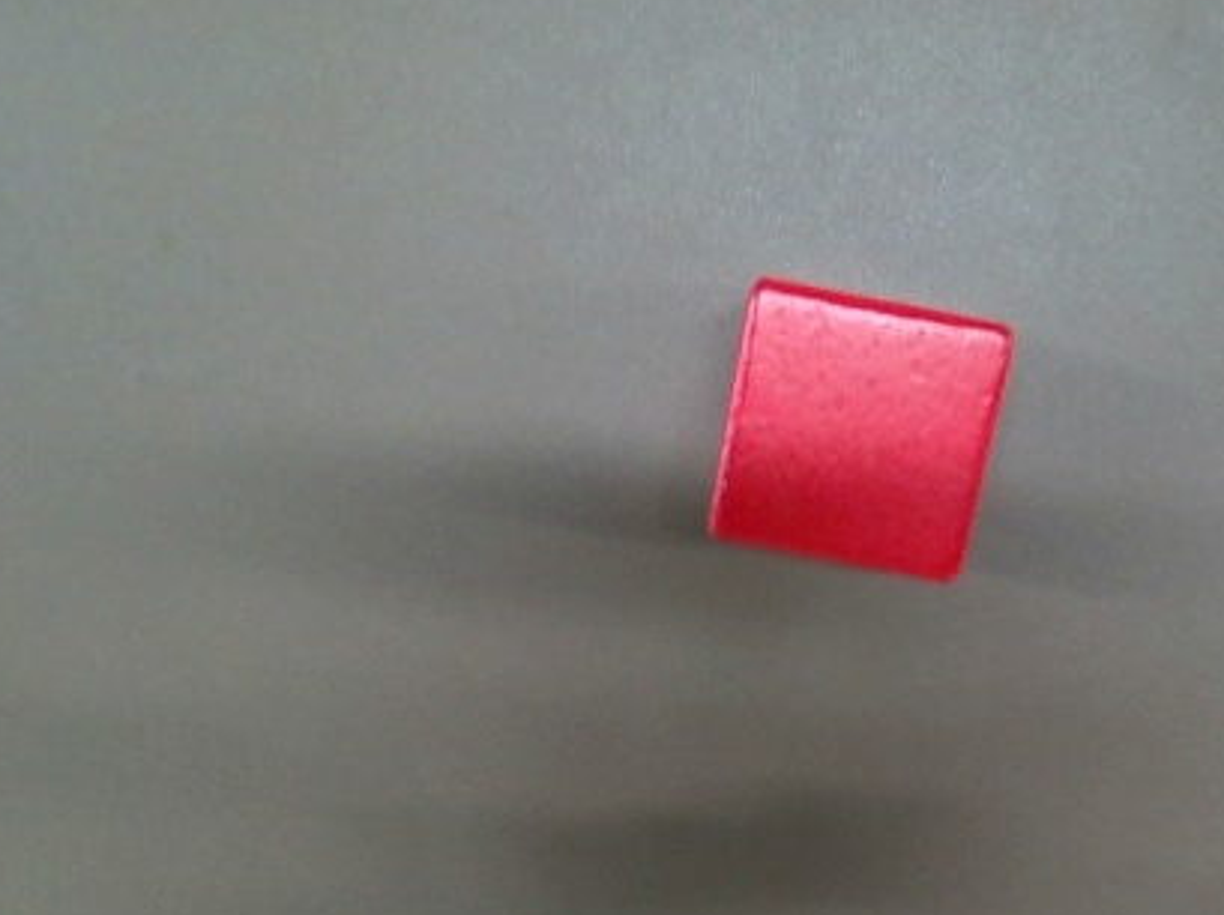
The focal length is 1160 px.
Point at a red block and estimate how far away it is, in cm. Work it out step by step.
Position in the image: (863, 417)
Edge pixels: (834, 561), (885, 303)
Size in the image = sqrt((885 - 834)^2 + (561 - 303)^2) = 263 px
Actual size: about 4.9 cm
Distance from the camera = focal length * actual size / size in the image = 1160 * 4.9 / 263 = 21.6 cm
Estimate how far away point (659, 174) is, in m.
0.251
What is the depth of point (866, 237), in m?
0.254
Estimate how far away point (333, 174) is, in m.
0.251
